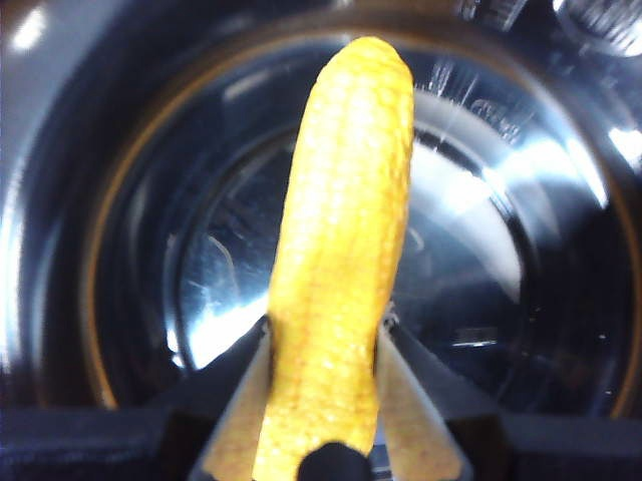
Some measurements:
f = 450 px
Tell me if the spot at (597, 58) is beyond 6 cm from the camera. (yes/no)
Yes.
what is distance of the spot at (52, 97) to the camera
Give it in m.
0.12 m.
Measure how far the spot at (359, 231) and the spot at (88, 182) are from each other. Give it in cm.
9 cm.
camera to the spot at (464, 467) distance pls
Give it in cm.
8 cm.
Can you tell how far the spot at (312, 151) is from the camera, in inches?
5 in.
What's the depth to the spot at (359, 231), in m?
0.12 m.
